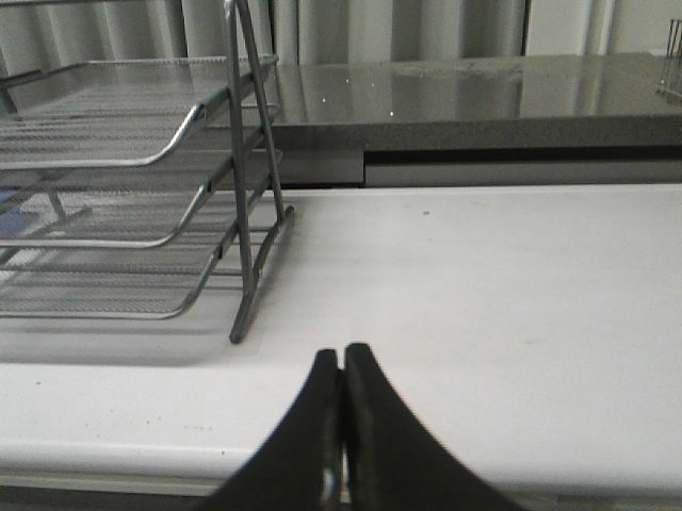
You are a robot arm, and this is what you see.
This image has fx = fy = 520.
Prompt: Need depth of the surface at (103, 158) from the camera.
Response: 15.1 inches

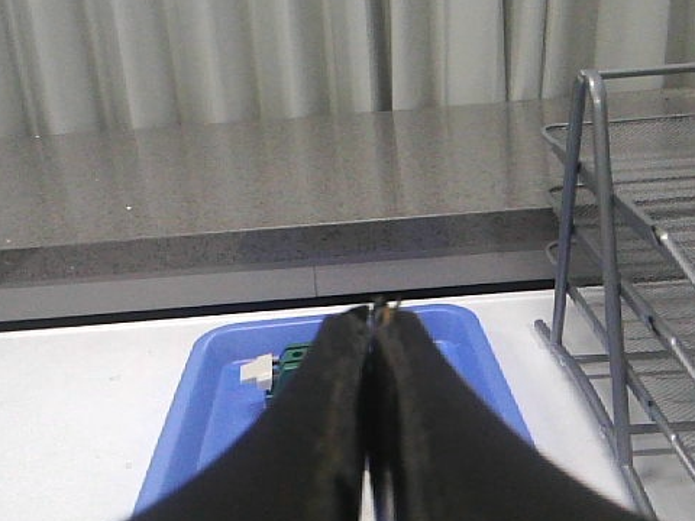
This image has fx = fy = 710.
Prompt: Need depth of the surface at (398, 320) from the camera.
Response: 4.5 inches

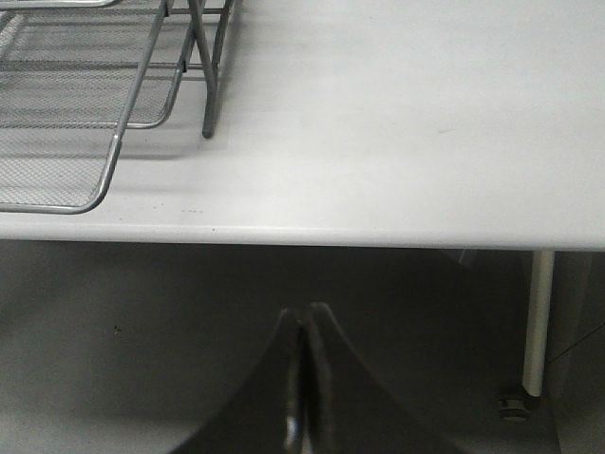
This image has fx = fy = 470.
Prompt: Need depth of the surface at (489, 314) from the camera.
Response: 44.3 inches

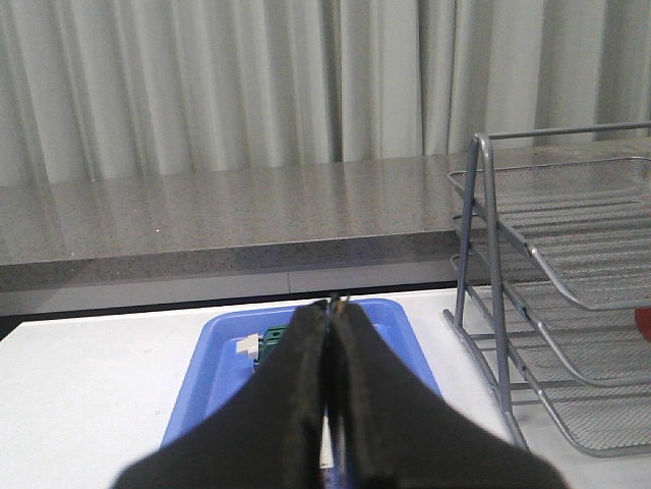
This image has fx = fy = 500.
Prompt: Need depth of the surface at (398, 224) from the camera.
Response: 30.8 inches

